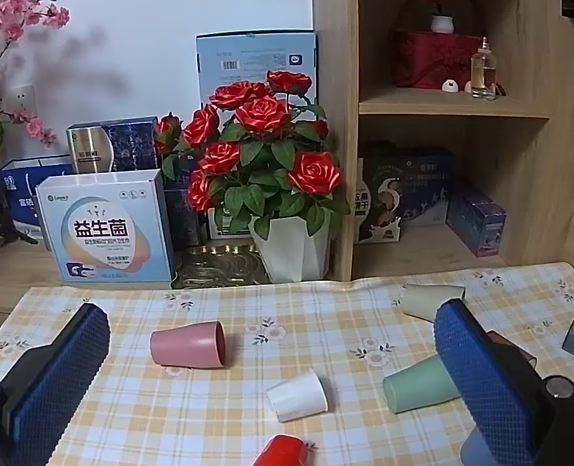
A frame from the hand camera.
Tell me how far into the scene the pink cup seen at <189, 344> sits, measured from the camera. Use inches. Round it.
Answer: 22 inches.
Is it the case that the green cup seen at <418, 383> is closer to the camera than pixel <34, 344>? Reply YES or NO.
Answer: YES
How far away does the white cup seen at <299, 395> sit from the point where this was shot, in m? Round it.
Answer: I'd estimate 0.48 meters.
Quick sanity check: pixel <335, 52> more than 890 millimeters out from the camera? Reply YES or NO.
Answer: NO
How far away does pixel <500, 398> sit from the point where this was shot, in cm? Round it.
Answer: 7 centimeters from the camera.
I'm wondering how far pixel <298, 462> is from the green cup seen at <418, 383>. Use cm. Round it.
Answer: approx 19 centimeters
